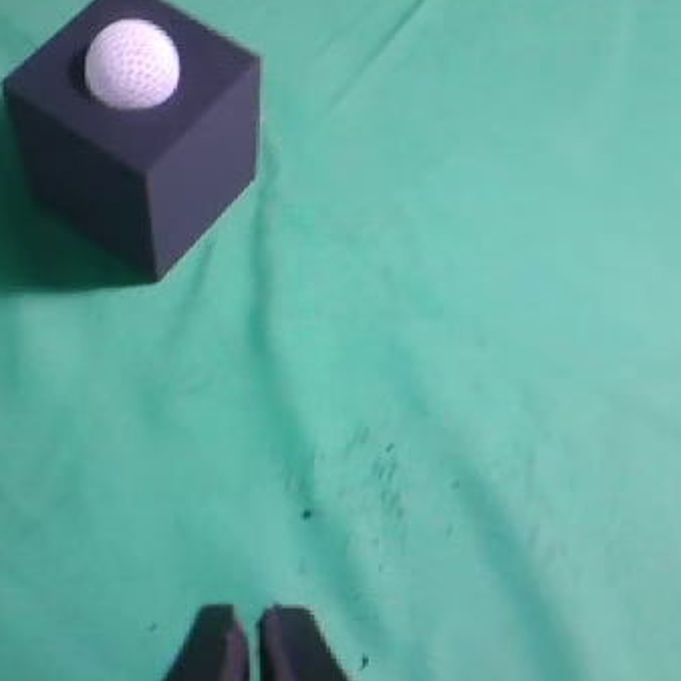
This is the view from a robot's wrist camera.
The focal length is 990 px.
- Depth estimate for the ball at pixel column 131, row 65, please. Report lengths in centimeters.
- 41.0cm
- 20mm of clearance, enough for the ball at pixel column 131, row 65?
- no
